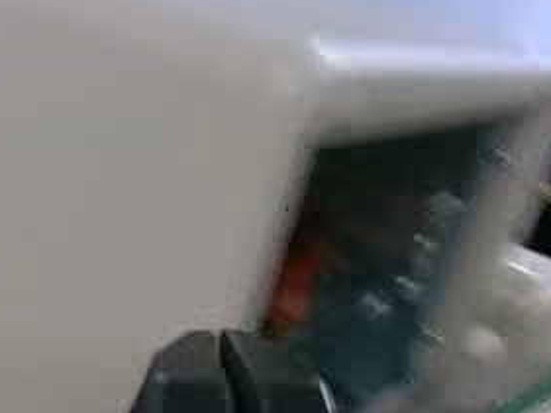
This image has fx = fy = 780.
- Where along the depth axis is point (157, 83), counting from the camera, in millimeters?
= 128
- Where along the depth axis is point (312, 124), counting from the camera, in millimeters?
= 123
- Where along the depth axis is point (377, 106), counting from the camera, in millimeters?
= 142
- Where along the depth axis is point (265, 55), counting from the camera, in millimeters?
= 122
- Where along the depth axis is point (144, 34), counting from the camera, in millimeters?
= 127
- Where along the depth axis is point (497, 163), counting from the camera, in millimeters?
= 324
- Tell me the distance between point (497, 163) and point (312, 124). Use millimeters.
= 217
